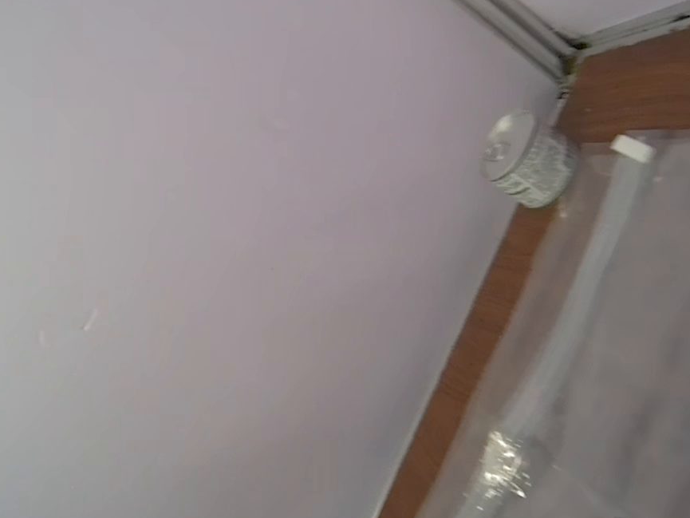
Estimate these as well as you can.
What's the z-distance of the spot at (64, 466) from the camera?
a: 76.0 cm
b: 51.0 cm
b
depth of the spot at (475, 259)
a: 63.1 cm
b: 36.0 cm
a
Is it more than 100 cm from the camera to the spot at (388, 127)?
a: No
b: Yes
a
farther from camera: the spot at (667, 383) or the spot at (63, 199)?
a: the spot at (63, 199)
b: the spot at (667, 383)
a
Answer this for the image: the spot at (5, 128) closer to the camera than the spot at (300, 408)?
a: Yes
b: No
a
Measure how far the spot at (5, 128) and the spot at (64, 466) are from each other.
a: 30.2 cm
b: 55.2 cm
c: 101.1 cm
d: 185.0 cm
a
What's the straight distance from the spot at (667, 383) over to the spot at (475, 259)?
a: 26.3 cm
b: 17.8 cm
a
